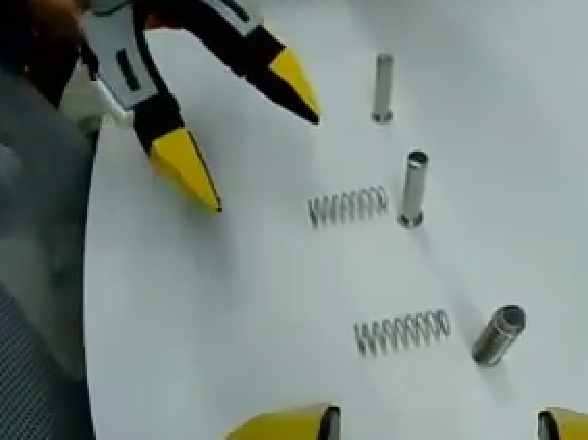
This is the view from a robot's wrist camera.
Could you estimate how far the spot at (x=233, y=264) is from the camera? (in centimetres) Number only. 28.4
Need depth of the sprung pin @ (x=497, y=333) from the camera. (in centimetres) Number only. 18.8
Tell me the distance from the camera to the spot at (x=350, y=409). (in centimetres) Number only. 21.9
Which sits further from the lens, the spot at (x=497, y=210) or the spot at (x=562, y=291)? spot at (x=497, y=210)
How much distance separates the camera from the spot at (x=102, y=272)? (in centimetres) Number only. 29.6
Find out if the spot at (x=404, y=152) is farther than 10 centimetres from the camera Yes
what depth is the spot at (x=146, y=196) at
(in centimetres) Number only. 33.1
